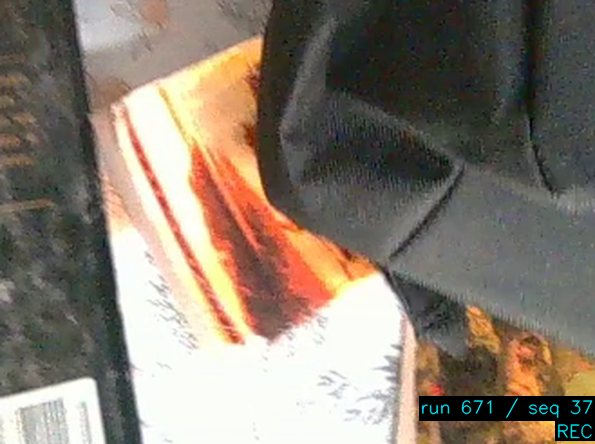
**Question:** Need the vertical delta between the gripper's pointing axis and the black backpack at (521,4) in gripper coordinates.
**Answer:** Go 3.0 cm up.

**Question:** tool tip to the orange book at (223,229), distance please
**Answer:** 16.4 cm away.

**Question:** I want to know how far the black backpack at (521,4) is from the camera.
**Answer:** Estimated at 16.6 cm.

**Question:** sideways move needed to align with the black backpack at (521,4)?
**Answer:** Probably 7.4 cm to the right.

